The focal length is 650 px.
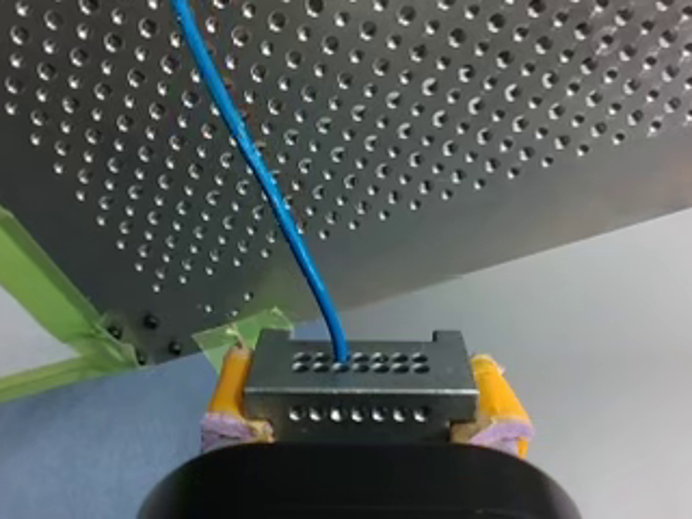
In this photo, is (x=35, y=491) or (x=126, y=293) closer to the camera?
(x=126, y=293)

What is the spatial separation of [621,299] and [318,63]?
0.302 metres

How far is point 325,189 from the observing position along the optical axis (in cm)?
38.8

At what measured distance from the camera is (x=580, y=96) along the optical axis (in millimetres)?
353

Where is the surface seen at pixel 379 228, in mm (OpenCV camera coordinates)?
(21, -20, 408)

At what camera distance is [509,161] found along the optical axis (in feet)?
1.242

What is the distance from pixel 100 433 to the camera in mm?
622

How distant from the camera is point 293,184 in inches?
15.26

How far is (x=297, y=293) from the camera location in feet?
1.454

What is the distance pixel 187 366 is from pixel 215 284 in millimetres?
211

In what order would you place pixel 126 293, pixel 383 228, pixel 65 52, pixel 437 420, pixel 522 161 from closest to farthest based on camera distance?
1. pixel 437 420
2. pixel 65 52
3. pixel 522 161
4. pixel 383 228
5. pixel 126 293

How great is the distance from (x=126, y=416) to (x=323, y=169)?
1.214 feet

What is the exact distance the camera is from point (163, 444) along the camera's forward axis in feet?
2.061

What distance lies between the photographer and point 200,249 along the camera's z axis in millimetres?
419

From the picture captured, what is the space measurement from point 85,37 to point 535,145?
0.804 ft

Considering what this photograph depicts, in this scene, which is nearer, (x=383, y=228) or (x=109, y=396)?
(x=383, y=228)

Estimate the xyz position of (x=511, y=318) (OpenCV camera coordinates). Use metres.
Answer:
(0.131, 0.047, 0.513)

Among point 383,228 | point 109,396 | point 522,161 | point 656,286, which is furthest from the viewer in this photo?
point 109,396

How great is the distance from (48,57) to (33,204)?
0.317 feet

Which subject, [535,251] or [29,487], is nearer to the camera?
[535,251]

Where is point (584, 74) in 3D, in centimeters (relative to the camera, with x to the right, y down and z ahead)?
(12.6, -9.7, 34.6)

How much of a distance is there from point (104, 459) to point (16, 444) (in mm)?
82

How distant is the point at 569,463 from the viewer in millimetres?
717
